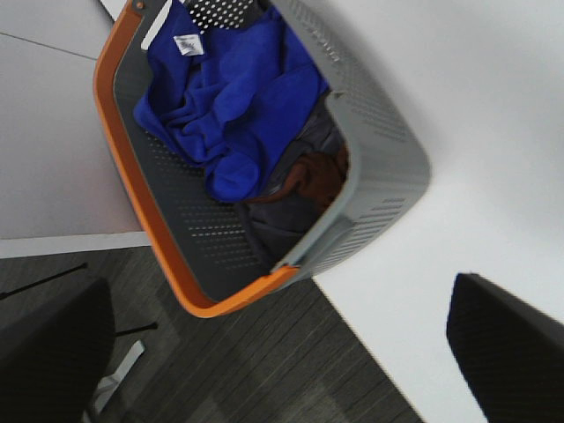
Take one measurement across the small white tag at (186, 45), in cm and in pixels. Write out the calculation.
True size ~ 3.0 cm
Opposite edges: (178, 47), (201, 43)
Size in pixels = sqrt((201 - 178)**2 + (47 - 43)**2) = 23 px
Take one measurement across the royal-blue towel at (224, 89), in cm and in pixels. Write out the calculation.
True size ~ 23.2 cm
Opposite edges: (152, 43), (294, 135)
Size in pixels = sqrt((294 - 152)**2 + (135 - 43)**2) = 169 px
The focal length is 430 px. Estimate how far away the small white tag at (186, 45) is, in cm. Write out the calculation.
Distance from the camera = focal length * true size / size in pixels = 430 * 3.0 / 23 = 56.1 cm
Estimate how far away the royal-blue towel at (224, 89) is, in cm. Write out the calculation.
Distance from the camera = focal length * true size / size in pixels = 430 * 23.2 / 169 = 59.0 cm
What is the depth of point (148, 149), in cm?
57.0
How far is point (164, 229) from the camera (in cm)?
50.0
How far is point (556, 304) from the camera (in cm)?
41.2
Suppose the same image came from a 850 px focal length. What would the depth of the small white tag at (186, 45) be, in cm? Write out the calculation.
Distance from the camera = focal length * true size / size in pixels = 850 * 3.0 / 23 = 110.9 cm
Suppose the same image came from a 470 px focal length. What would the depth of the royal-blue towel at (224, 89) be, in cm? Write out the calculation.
Distance from the camera = focal length * true size / size in pixels = 470 * 23.2 / 169 = 64.5 cm
